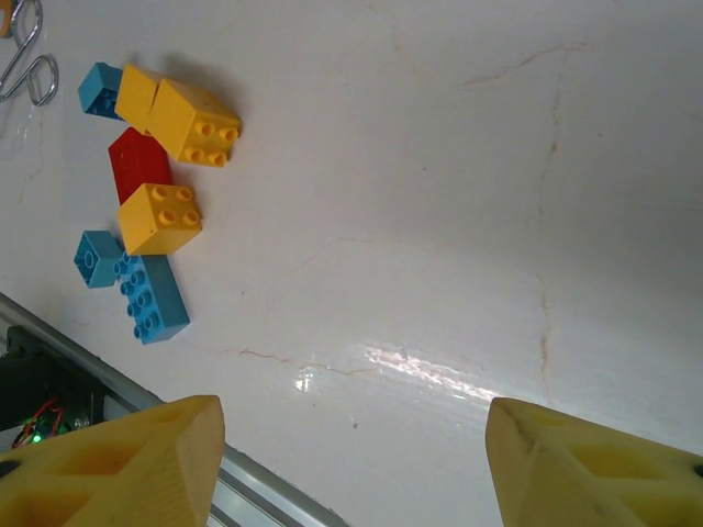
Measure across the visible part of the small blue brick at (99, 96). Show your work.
Real size ≈ 3.5 cm
Endpoints: (98, 115), (101, 63)
Size in pixels = √((101 - 98)² + (115 - 63)²) = 52 px
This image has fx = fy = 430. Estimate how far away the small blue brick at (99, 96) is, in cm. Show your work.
Distance from the camera = focal length × real size / size in pixels = 430 × 3.5 / 52 = 28.9 cm
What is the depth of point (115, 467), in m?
0.072
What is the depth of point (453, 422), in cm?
18.5
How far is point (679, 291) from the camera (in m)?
0.137
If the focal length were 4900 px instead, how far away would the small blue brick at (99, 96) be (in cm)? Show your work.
Distance from the camera = focal length × real size / size in pixels = 4900 × 3.5 / 52 = 329.8 cm
